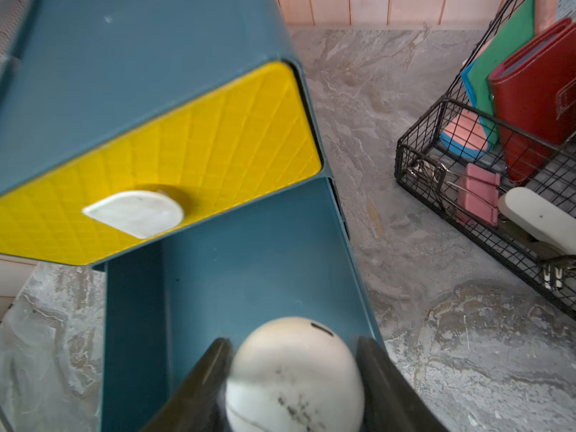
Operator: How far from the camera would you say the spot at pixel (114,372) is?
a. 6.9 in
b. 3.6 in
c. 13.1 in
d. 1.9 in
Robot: a
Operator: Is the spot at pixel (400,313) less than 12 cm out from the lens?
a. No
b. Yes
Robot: a
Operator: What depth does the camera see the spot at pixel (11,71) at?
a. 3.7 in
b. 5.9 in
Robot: b
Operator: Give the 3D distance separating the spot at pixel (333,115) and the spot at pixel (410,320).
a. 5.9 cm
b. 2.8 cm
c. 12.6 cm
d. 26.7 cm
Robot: d
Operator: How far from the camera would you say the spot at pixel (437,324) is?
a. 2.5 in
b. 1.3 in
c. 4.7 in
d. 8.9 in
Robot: d
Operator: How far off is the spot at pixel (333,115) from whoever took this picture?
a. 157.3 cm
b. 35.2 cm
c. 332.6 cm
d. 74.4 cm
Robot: b
